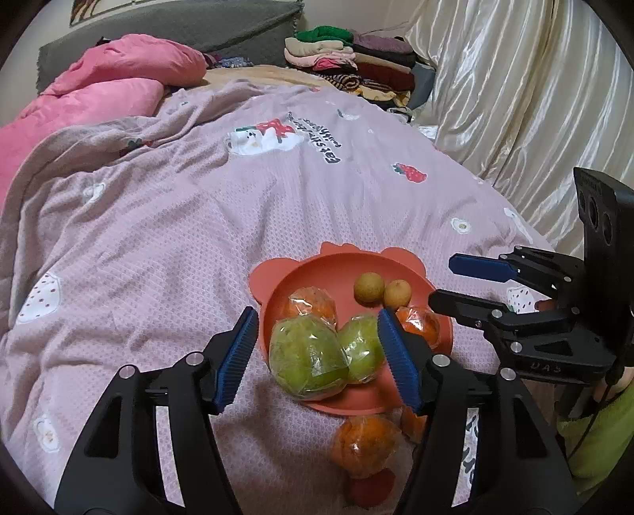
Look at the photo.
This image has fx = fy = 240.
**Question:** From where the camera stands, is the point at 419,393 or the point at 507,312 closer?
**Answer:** The point at 419,393.

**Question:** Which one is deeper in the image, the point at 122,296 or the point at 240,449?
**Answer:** The point at 122,296.

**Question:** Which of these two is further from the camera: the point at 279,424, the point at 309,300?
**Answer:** The point at 309,300.

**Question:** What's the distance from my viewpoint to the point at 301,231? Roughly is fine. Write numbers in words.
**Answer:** Nine inches.

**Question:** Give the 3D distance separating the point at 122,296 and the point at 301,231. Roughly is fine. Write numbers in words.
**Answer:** Seven inches.

